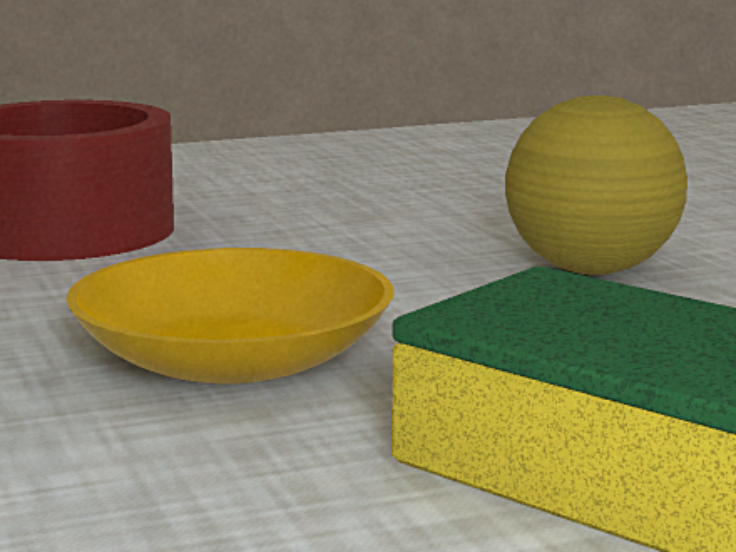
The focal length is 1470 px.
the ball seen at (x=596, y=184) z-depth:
51.6 centimeters.
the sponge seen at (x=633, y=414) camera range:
33.2 centimeters.
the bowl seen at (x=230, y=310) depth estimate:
49.1 centimeters.
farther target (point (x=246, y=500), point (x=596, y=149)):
Point (x=596, y=149).
